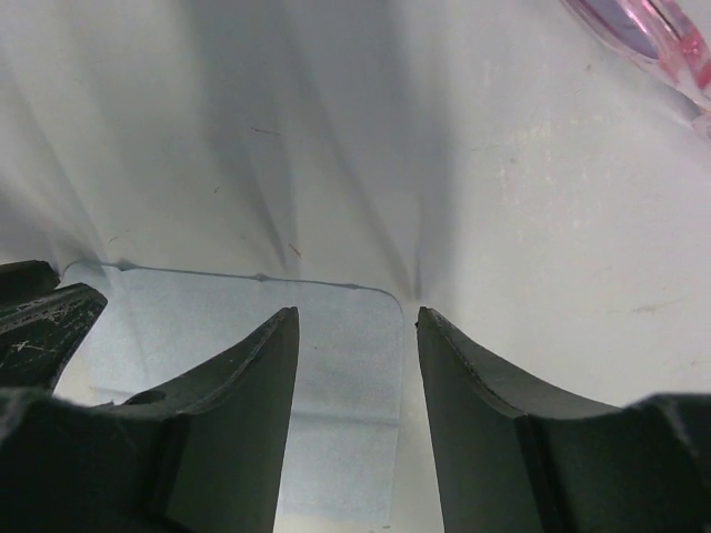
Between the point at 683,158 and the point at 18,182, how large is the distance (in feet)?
0.734

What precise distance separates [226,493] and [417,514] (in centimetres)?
16.6

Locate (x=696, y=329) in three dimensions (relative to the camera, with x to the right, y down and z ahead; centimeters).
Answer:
(11.6, 2.1, 14.8)

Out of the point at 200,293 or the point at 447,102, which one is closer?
the point at 447,102

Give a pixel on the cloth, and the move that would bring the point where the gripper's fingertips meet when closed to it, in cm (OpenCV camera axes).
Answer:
(201, 321), offset (-6.3, 0.4, 2.6)

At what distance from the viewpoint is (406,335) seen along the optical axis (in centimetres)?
16.6

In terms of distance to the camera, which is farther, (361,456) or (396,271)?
(361,456)

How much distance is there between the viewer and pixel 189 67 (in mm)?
133

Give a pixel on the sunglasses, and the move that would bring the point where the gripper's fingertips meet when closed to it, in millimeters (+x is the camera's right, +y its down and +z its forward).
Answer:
(650, 33), offset (57, -63, -66)

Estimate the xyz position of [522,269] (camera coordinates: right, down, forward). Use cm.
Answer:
(5.5, 0.0, 14.8)

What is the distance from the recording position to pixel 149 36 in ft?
0.429

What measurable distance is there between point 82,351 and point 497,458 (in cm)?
19.1

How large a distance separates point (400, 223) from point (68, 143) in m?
0.118

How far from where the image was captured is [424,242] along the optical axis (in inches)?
5.86

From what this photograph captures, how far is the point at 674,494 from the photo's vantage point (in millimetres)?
34

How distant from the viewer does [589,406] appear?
68 mm

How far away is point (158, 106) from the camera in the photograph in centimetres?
14.0

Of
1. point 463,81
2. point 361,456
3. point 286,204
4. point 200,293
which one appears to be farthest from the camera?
point 361,456

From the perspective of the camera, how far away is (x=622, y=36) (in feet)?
0.352
